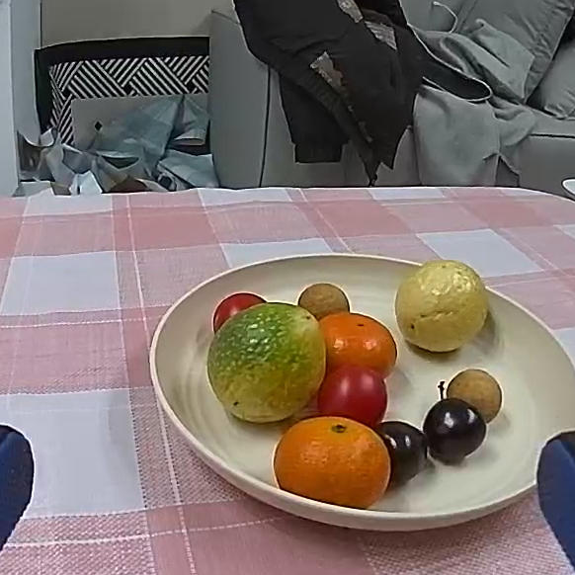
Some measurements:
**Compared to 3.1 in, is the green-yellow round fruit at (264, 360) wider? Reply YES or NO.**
NO

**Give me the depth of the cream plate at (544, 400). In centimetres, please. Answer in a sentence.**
From the viewpoint of this photo, the cream plate at (544, 400) is 26.4 cm away.

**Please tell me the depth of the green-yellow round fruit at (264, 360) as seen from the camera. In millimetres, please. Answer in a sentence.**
The distance between the lens and the green-yellow round fruit at (264, 360) is 230 mm.

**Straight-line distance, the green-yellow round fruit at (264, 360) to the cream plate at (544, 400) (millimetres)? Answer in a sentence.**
The cream plate at (544, 400) lies at a distance from the green-yellow round fruit at (264, 360) of about 139 mm.

